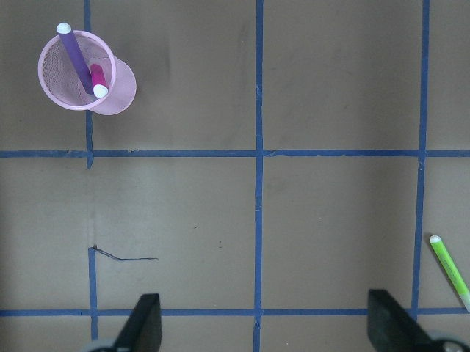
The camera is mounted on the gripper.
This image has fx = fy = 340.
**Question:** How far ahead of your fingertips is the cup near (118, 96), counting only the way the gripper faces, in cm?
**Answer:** 28.4

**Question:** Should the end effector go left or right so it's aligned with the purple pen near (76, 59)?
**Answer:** left

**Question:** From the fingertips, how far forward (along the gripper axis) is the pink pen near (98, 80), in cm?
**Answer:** 26.9

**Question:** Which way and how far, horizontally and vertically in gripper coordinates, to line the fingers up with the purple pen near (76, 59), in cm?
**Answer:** 19.3 to the left, 16.3 up

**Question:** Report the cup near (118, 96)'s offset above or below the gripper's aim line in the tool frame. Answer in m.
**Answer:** 0.127 up

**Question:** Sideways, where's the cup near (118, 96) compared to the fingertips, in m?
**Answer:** 0.161 to the left

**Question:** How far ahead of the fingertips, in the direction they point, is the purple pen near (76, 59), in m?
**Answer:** 0.241

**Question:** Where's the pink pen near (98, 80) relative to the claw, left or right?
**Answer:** left

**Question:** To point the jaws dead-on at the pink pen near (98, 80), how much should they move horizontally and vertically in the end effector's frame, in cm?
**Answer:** 18.0 to the left, 14.5 up

